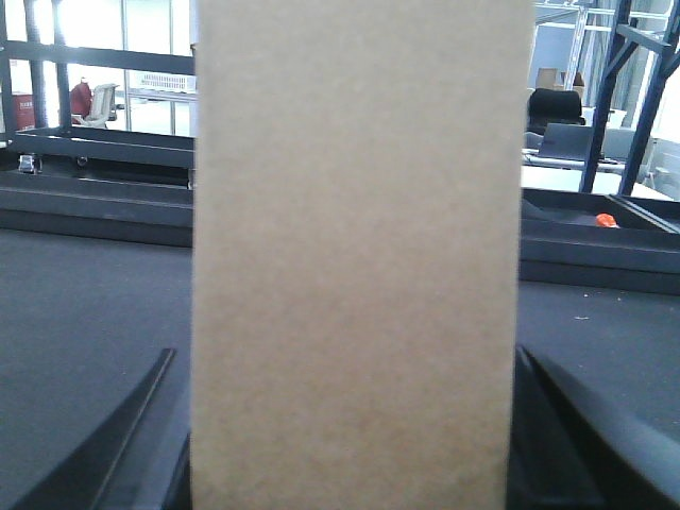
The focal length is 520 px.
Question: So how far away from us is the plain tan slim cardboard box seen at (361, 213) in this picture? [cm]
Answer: It's about 8.5 centimeters away.

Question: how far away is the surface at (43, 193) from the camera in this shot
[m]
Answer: Depth: 1.003 meters.

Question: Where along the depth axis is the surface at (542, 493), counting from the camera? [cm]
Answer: Looks like 7.7 centimeters.

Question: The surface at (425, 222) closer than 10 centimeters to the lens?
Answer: Yes.

